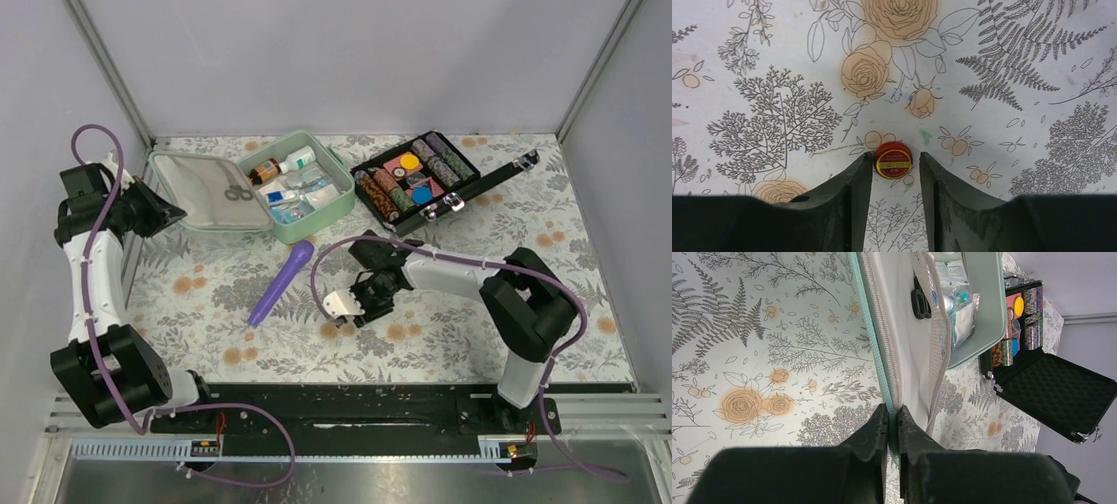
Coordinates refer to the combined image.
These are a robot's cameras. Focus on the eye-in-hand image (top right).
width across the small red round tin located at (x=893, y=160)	2.4 centimetres
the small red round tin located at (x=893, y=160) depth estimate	14.7 centimetres
